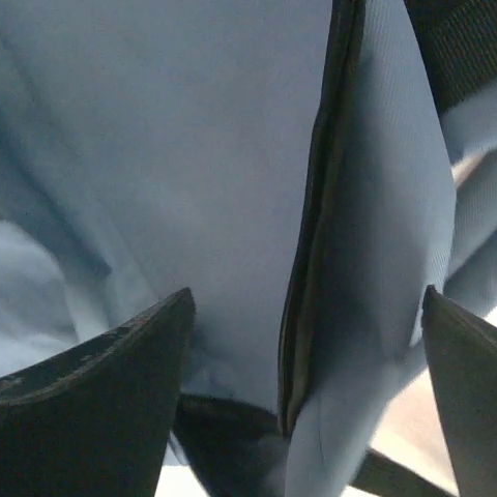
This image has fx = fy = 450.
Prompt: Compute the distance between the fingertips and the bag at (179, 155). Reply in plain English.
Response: 101 millimeters in a straight line.

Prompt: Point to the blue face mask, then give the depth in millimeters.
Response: No blue face mask in view, so I can't say.

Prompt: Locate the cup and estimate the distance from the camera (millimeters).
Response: I don't see the cup anywhere in the frame.

